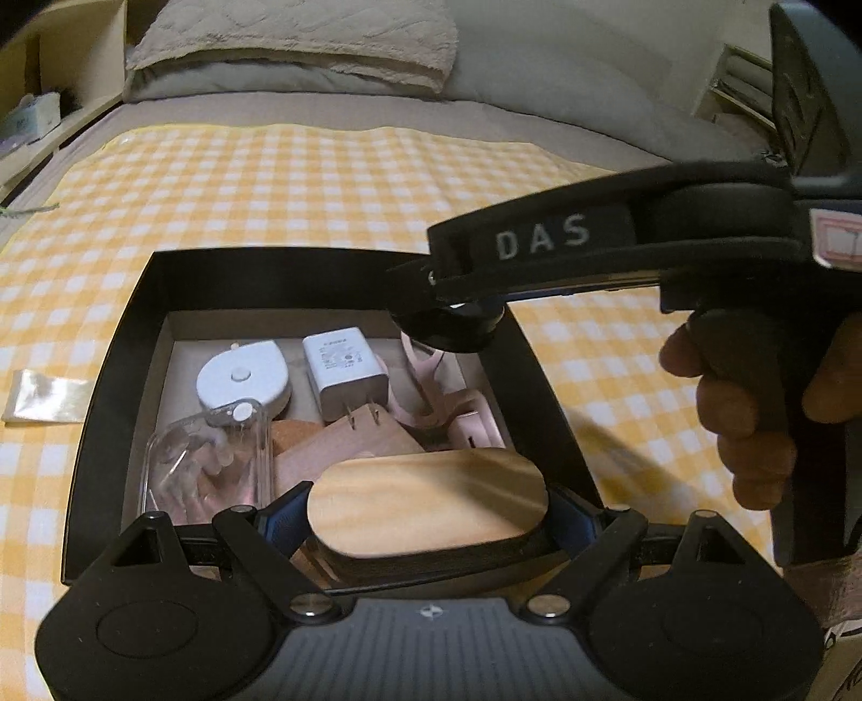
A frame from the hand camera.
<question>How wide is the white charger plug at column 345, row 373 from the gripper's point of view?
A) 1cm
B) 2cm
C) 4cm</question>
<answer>C) 4cm</answer>
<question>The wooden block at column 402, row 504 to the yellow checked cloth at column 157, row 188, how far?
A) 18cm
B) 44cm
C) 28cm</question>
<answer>B) 44cm</answer>
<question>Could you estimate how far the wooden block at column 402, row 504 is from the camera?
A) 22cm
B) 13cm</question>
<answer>B) 13cm</answer>
